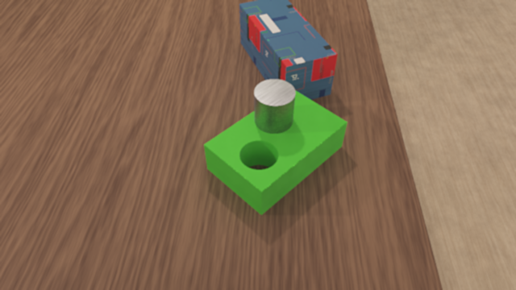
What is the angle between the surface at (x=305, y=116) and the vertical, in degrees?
90°.
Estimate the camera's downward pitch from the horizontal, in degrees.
48°.
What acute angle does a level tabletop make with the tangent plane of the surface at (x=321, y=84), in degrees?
90°.
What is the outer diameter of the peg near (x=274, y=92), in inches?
1.9 inches.
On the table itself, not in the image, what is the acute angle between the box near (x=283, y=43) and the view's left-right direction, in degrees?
68°.
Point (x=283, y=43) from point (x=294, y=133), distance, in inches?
6.0 inches.
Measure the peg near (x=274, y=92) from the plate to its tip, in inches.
1.8 inches.
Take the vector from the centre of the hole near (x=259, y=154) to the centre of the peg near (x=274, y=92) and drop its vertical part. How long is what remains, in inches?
2.4 inches.
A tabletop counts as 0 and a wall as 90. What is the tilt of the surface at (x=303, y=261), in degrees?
0°.
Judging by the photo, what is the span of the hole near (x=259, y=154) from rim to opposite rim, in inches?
1.8 inches.
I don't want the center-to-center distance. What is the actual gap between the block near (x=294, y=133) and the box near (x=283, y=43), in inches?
0.4 inches.
